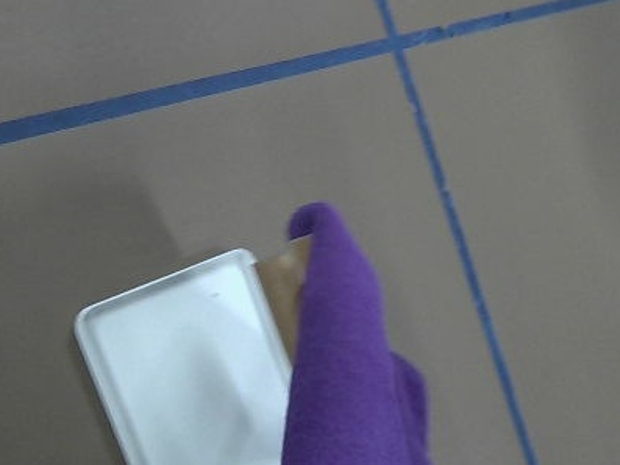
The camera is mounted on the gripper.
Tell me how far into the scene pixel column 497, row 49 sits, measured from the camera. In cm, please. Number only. 57.3
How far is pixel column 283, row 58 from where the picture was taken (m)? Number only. 0.449
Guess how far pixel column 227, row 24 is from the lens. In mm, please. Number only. 428
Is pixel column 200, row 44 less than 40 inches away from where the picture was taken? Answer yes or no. yes
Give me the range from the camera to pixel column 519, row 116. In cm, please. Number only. 57.8
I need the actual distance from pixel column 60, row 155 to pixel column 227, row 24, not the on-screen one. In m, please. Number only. 0.133
